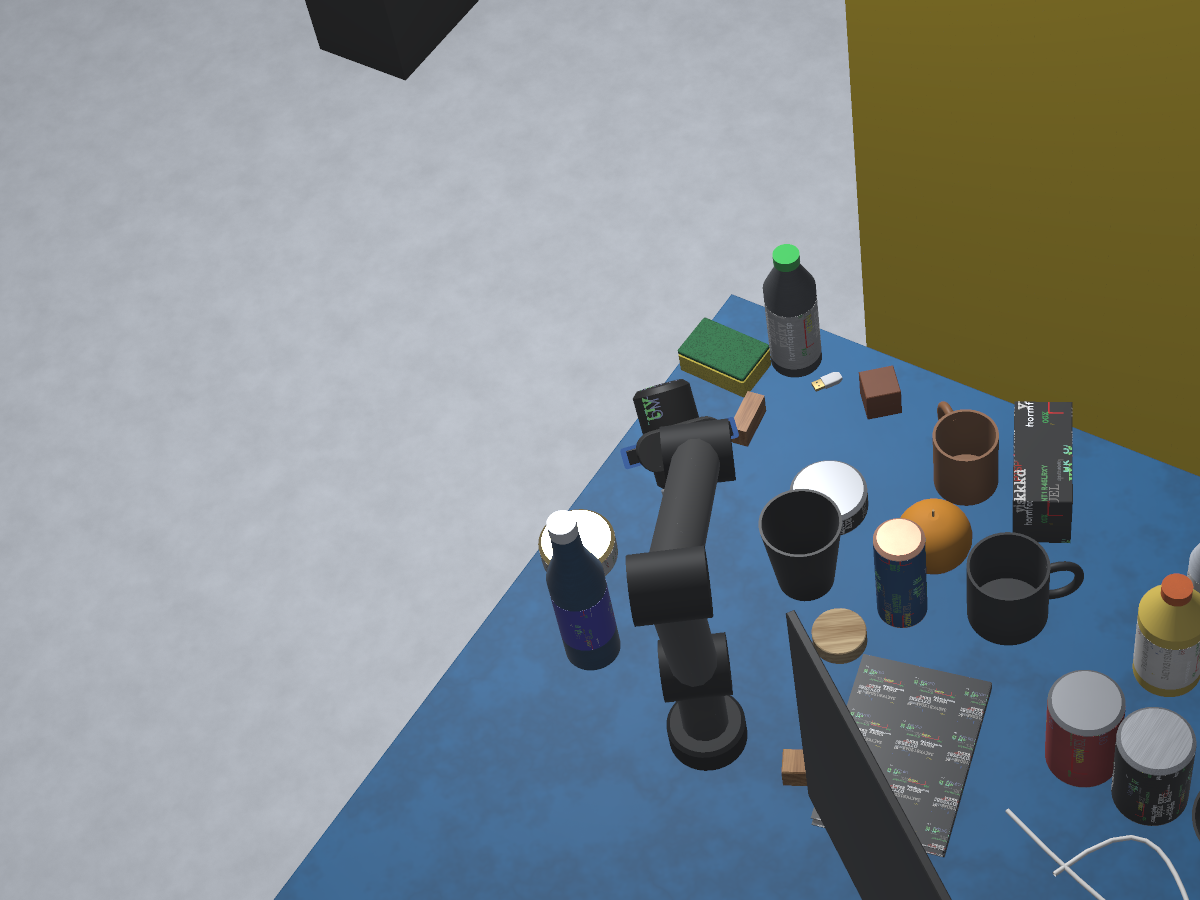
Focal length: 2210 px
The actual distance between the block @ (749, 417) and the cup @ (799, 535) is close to 18 cm.
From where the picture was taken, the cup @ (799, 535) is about 239 cm away.
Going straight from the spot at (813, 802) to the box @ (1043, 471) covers 49 cm.
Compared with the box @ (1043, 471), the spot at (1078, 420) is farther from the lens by 66 cm.
